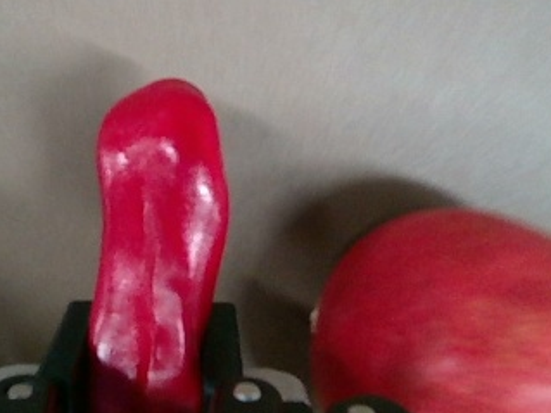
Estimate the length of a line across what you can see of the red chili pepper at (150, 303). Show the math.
True span ≈ 2.3 cm
Opposite edges: (94, 299), (211, 309)
Apparent span = sqrt((211 - 94)^2 + (309 - 299)^2) = 117 px
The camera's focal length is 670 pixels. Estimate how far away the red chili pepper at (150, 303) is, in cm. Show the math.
Depth = focal length * true span / apparent span = 670 * 2.3 / 117 = 13.2 cm
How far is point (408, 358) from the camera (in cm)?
14.0
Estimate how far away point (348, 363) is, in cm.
15.1
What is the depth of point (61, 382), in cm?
12.5
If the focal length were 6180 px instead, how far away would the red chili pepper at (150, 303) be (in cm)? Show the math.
Depth = focal length * true span / apparent span = 6180 * 2.3 / 117 = 121.5 cm
